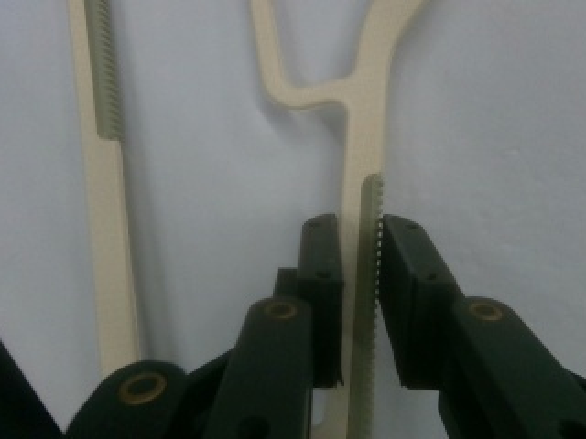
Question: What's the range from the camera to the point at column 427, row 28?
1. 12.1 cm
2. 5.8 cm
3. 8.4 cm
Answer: 1.

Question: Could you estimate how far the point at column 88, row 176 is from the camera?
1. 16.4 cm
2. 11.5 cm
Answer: 2.

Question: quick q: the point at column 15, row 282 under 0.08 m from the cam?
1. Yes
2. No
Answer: 2.

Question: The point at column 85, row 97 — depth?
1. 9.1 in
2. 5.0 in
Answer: 2.

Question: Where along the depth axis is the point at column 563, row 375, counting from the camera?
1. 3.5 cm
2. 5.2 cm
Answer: 2.

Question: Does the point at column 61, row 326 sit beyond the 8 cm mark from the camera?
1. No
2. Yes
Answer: 2.

